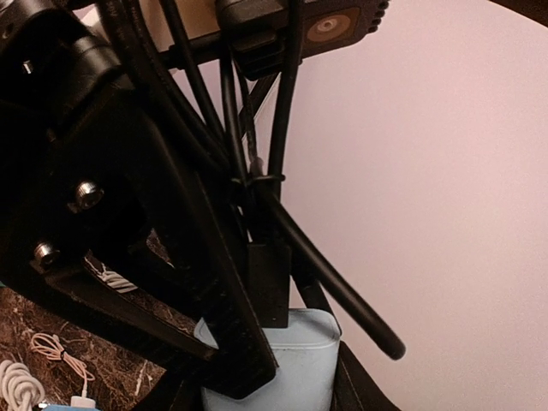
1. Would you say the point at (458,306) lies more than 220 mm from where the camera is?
Yes.
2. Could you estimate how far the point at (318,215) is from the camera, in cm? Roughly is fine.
66 cm.
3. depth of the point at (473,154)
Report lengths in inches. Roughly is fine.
19 in.
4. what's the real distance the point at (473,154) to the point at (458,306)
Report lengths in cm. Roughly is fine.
30 cm.
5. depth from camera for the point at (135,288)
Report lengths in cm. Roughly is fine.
51 cm.
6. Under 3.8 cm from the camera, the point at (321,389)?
No.
